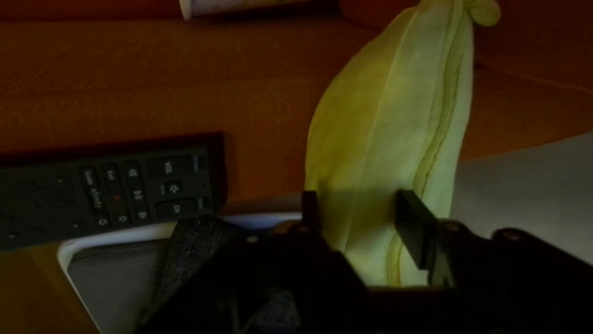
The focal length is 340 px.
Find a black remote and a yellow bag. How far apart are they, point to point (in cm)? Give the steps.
Black remote: at (116, 190), depth ≈ 15.7 cm
Yellow bag: at (384, 125), depth ≈ 14.9 cm
Offset in the image plane ≈ 12.5 cm
Depth offset = 15.7 − 14.9 = 0.8 cm
Distance = √(offset in the image plane² + depth offset²) = √(12.5² + 0.8²) = 12.5 cm
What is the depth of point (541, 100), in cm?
23.5
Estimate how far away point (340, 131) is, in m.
0.158
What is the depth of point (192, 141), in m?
0.166
